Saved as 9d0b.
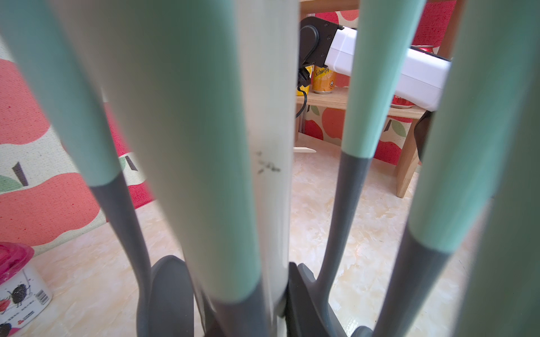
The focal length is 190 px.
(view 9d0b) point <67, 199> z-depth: 40.3 centimeters
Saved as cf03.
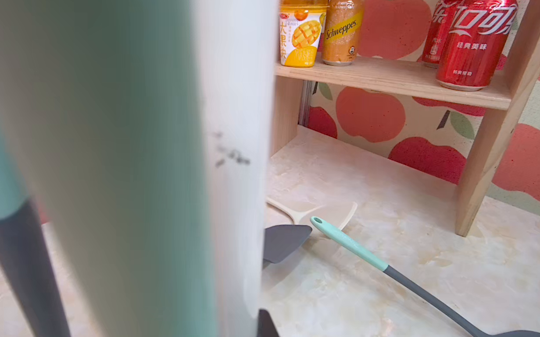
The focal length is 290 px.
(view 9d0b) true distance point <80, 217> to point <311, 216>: 53.0 centimeters
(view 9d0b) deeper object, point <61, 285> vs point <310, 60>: point <61, 285>
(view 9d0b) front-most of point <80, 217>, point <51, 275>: point <51, 275>
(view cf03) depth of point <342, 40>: 56.0 centimeters
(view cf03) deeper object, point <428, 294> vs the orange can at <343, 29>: the orange can at <343, 29>
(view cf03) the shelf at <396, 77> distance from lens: 53.4 centimeters
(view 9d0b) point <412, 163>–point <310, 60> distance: 36.2 centimeters
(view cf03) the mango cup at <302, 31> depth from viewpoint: 53.4 centimeters
